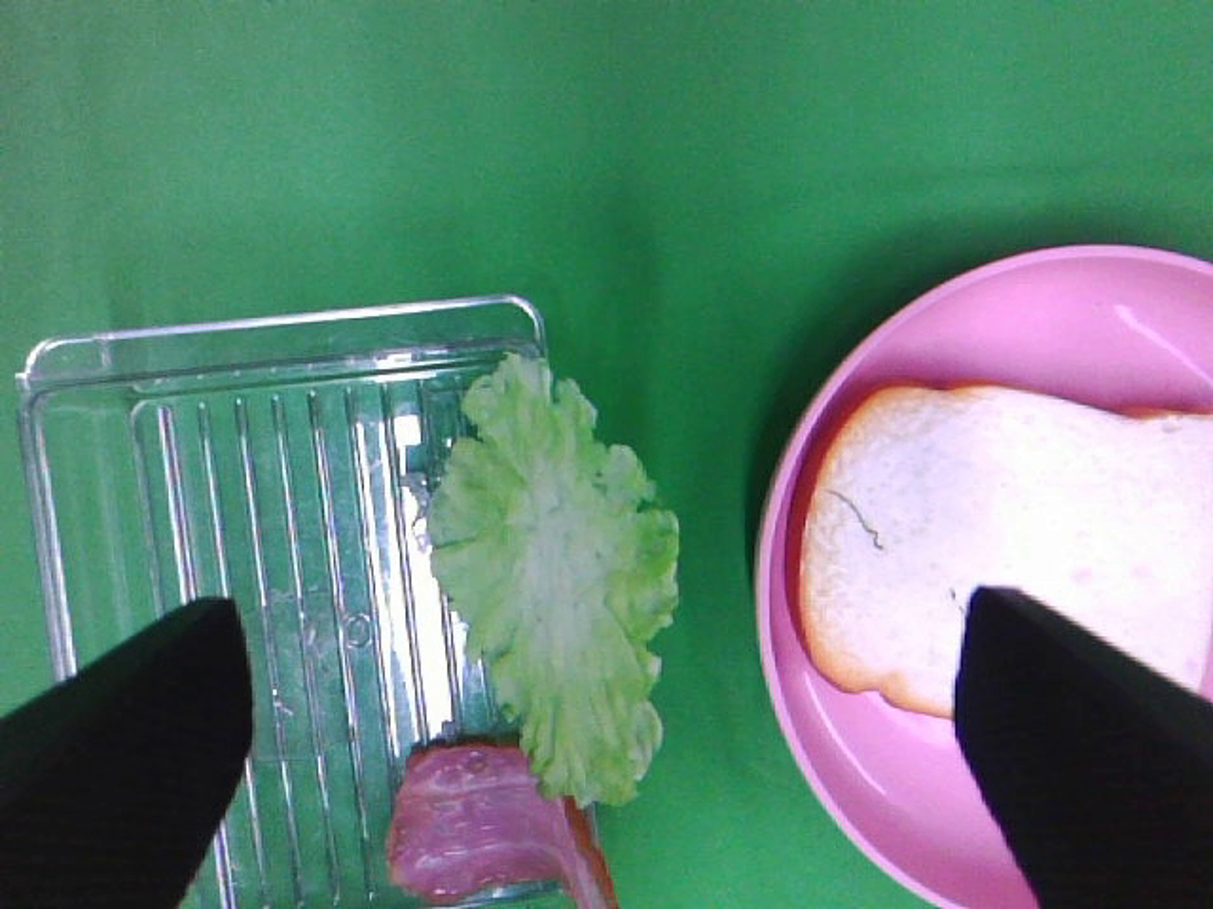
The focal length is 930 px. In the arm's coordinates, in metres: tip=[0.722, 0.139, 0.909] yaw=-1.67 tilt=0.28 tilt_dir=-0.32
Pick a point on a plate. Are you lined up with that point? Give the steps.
Plate: pixel (1102, 326)
Where the gripper would land: (565, 501)
Error right in the picture ~ 0.171 m
Error up in the picture ~ 0.047 m
Picture right, in the arm's axes = (cos(yaw), sin(yaw)) = (cos(-1.67), sin(-1.67)) = (-0.099, -0.995)
Picture up, in the arm's axes = (-sin(yaw), cos(yaw)) = (0.995, -0.099)
Move = error right * picture right + error up * picture up = 0.171 * (-0.099, -0.995) + 0.047 * (0.995, -0.099) = (0.030, -0.175) m
Target = tip + move = (0.722, 0.139) + (0.030, -0.175) = (0.752, -0.036) m
Length of the move = sqrt(0.030**2 + (-0.175)**2) = 0.178 m
Lined up (within 0.02 m)? 0.178 >= 0.02, so no
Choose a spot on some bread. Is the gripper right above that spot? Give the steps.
Bread: pixel (954, 491)
Where the gripper would land: (565, 501)
Error right in the picture ~ 0.119 m
Error up in the picture ~ -0.003 m
Picture right, in the arm's axes = (cos(yaw), sin(yaw)) = (cos(-1.67), sin(-1.67)) = (-0.099, -0.995)
Picture up, in the arm's axes = (-sin(yaw), cos(yaw)) = (0.995, -0.099)
Move = error right * picture right + error up * picture up = 0.119 * (-0.099, -0.995) + (-0.003) * (0.995, -0.099) = (-0.015, -0.118) m
Target = tip + move = (0.722, 0.139) + (-0.015, -0.118) = (0.707, 0.021) m
Length of the move = sqrt((-0.015)**2 + (-0.118)**2) = 0.119 m
Lined up (within 0.02 m)? 0.119 >= 0.02, so no
